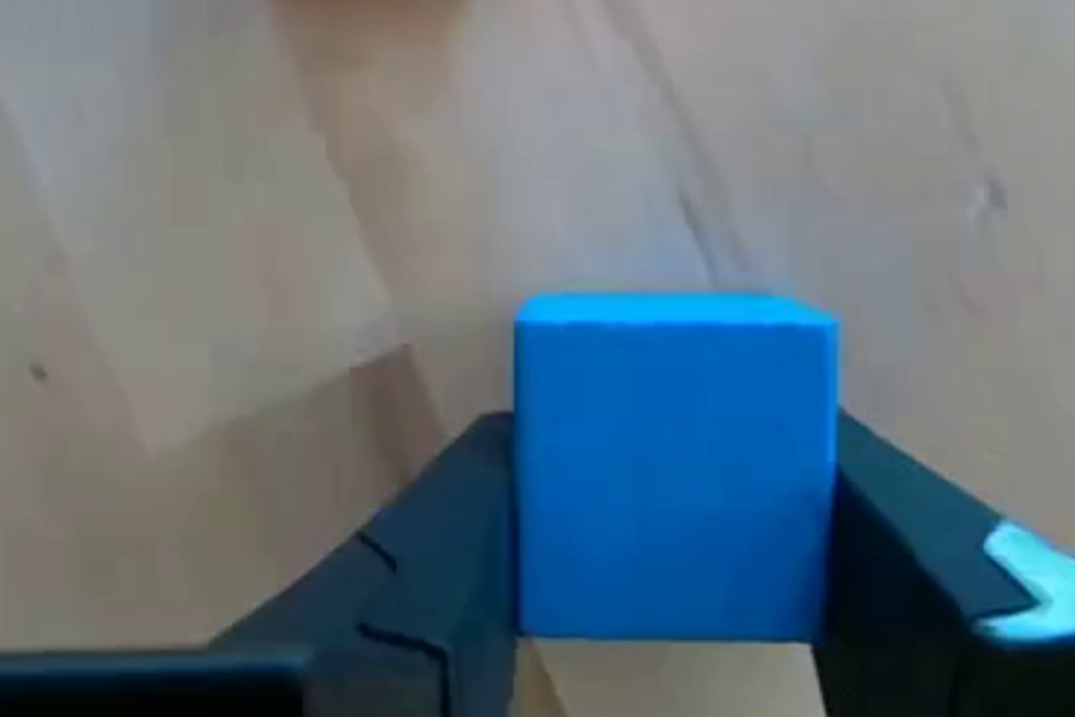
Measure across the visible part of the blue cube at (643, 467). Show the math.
Real size ≈ 2.8 cm
Edge pixels: (518, 467), (832, 467)
Size in the image = 832 − 518 = 314 px
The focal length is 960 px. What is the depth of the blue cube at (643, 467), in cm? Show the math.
Depth = focal length × real size / size in the image = 960 × 2.8 / 314 = 8.6 cm
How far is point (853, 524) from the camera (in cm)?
8.0
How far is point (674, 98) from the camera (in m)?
0.113
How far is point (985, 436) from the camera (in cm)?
10.7
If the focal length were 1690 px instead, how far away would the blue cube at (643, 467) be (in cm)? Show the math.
Depth = focal length × real size / size in the image = 1690 × 2.8 / 314 = 15.1 cm
